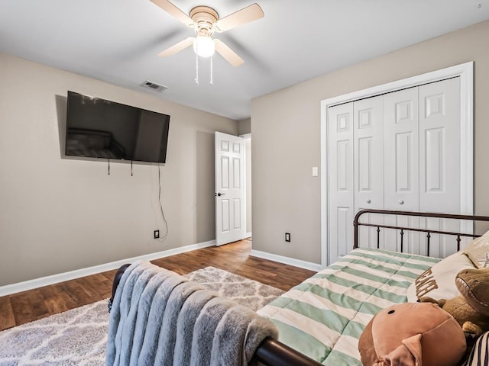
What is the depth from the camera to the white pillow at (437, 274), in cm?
108.8
